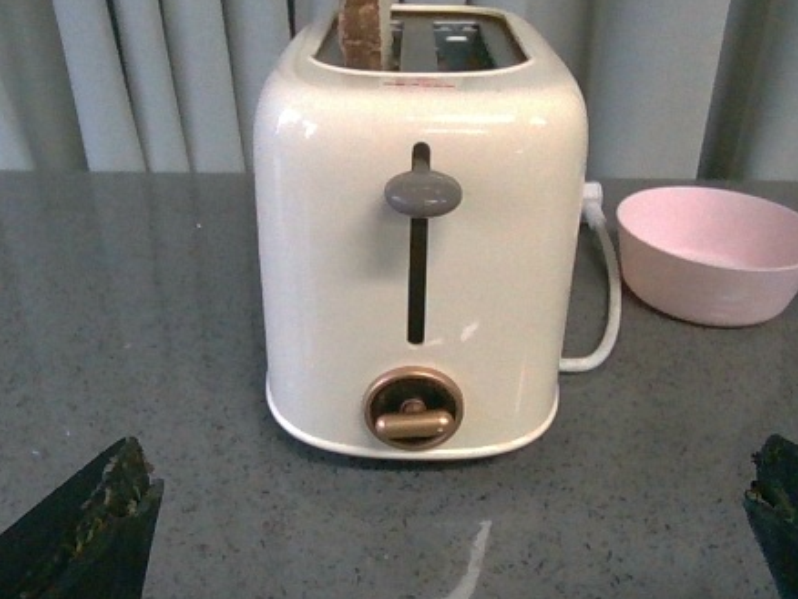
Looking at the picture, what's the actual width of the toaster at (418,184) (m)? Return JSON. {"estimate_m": 0.120}
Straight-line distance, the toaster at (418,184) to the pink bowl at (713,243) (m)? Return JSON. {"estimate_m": 0.329}
